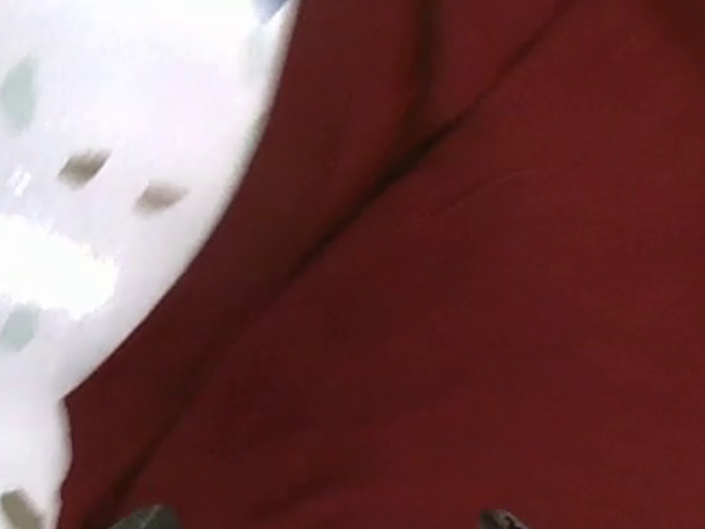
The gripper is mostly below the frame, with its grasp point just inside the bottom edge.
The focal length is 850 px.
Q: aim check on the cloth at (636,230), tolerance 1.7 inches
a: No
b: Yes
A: a
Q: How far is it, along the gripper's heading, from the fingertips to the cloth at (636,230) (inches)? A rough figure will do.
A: 3 inches.
